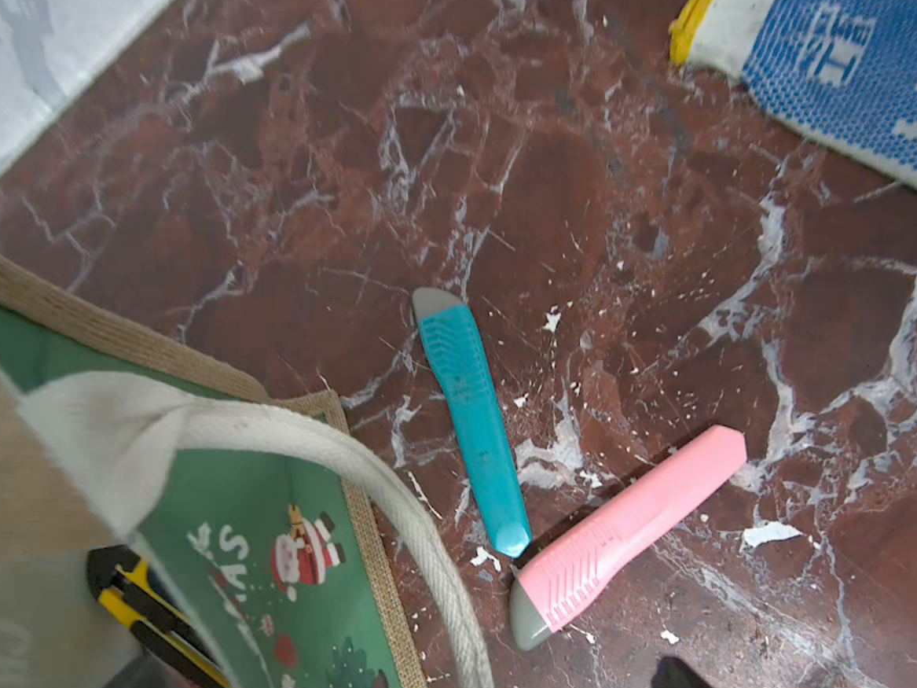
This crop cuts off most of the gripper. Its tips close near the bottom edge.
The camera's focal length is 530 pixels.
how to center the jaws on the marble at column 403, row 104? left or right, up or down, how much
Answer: Translate 0.7 cm left and 8.6 cm up.
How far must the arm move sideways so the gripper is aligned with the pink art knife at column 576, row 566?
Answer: Estimate: 8.8 cm right.
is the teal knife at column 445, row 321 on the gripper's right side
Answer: yes
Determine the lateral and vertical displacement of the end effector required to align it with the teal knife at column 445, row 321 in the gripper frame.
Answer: Go 2.0 cm right and 2.3 cm down.
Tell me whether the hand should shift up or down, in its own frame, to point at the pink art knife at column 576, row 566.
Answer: It's down in the gripper's frame.
